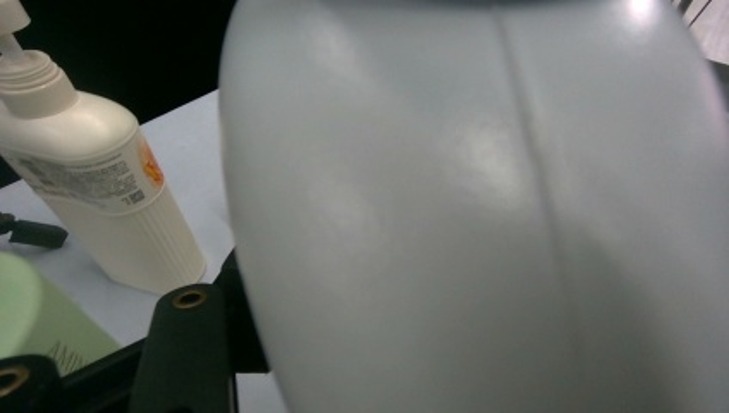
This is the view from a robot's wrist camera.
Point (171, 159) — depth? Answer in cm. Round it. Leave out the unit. 47
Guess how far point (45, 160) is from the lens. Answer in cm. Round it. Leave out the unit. 23
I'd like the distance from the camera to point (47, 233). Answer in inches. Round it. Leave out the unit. 14
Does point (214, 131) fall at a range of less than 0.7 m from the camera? Yes.
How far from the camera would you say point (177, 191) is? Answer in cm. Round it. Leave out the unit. 43
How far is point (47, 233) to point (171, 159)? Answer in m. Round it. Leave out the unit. 0.15
